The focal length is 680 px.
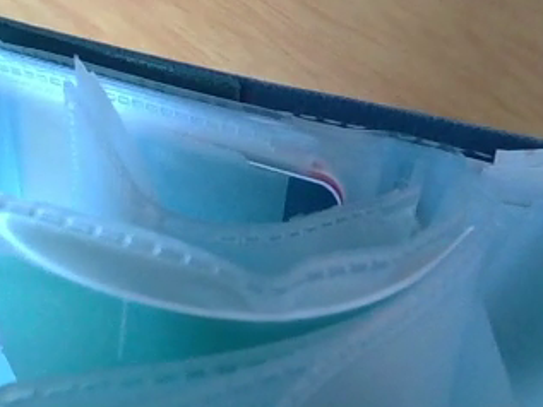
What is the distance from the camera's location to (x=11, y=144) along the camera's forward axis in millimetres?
97

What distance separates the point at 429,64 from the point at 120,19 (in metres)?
0.105

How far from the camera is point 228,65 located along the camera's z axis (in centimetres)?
21.7

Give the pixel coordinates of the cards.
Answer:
[65, 322]

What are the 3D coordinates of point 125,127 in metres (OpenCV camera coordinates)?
(-0.021, -0.011, 0.096)

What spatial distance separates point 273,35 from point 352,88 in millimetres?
30

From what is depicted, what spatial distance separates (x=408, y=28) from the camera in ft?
0.634

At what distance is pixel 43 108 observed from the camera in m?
0.095

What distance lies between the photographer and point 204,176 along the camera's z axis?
99 millimetres

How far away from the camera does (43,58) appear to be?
0.093 m

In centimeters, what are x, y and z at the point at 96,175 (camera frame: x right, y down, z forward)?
(-2.5, -0.4, 9.3)

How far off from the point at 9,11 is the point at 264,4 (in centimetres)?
10.4

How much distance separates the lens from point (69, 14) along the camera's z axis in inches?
9.27

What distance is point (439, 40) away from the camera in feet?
0.626
